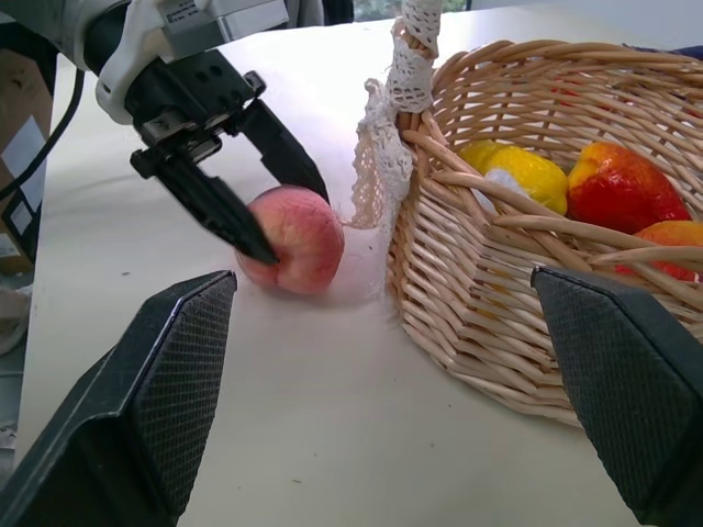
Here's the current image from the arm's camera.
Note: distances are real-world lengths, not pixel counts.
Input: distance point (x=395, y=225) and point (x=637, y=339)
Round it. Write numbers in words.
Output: Fifteen centimetres
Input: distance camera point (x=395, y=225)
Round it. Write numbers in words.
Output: Twenty-one centimetres
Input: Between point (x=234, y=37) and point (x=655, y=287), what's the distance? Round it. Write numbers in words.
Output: Eighteen centimetres
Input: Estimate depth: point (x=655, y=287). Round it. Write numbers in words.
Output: Thirteen centimetres
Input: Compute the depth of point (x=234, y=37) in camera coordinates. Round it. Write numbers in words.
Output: Eighteen centimetres
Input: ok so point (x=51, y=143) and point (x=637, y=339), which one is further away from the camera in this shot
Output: Point (x=51, y=143)
